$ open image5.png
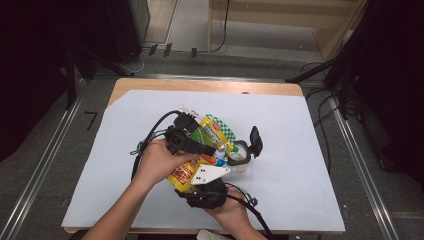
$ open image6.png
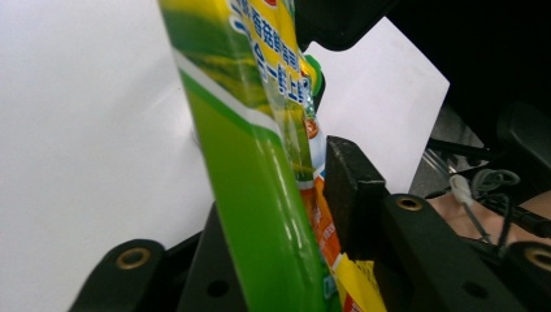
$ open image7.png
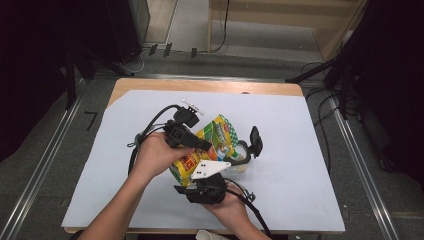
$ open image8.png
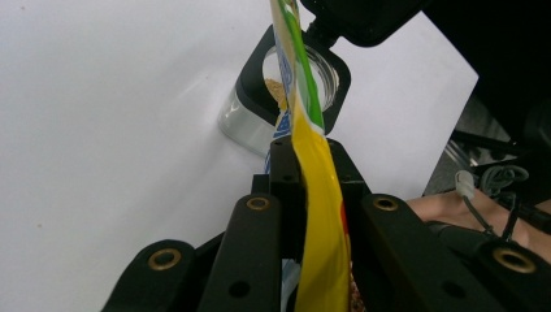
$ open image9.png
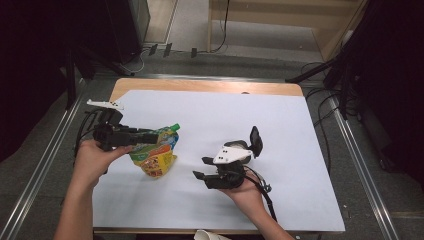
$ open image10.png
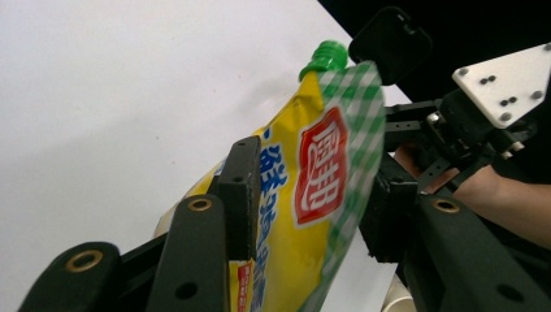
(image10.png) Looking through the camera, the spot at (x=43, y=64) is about 9.6 inches away.
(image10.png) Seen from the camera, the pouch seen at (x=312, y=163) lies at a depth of 4.0 inches.
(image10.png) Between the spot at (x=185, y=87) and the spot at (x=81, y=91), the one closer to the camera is the spot at (x=81, y=91).
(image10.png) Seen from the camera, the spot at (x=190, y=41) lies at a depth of 13.7 inches.
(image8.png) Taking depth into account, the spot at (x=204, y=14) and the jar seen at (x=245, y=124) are 4.6 inches apart.
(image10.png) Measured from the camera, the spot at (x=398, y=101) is 21.8 inches away.
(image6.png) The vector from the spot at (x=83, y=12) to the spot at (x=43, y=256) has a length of 7.6 inches.
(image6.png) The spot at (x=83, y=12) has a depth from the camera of 9.2 inches.
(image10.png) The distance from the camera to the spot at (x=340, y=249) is 3.4 inches.
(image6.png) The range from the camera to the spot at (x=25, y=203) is 7.2 inches.
